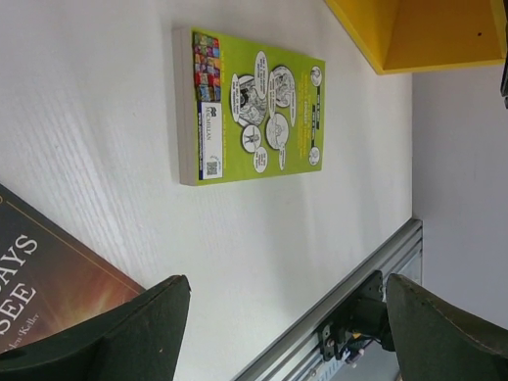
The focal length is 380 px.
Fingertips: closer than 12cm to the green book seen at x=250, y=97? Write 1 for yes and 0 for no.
0
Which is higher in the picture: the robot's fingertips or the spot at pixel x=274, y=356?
The robot's fingertips.
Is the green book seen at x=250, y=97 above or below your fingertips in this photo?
Above.
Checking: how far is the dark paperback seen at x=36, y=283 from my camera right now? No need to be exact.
Approx. 26cm.
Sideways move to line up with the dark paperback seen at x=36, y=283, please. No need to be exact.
Left by 17cm.
